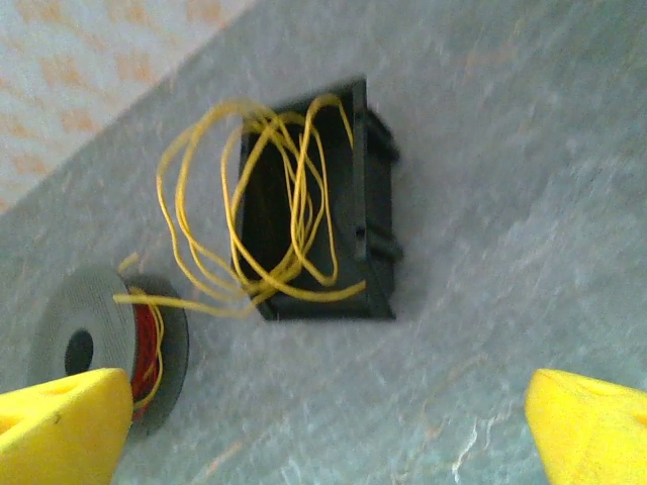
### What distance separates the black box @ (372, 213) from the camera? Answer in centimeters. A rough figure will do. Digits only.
29

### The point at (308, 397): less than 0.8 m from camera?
Yes

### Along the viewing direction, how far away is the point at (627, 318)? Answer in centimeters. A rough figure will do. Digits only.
25

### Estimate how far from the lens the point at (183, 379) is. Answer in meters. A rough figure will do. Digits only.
0.43

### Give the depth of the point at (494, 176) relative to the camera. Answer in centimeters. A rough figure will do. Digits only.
31

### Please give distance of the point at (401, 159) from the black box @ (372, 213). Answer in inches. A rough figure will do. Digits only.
4

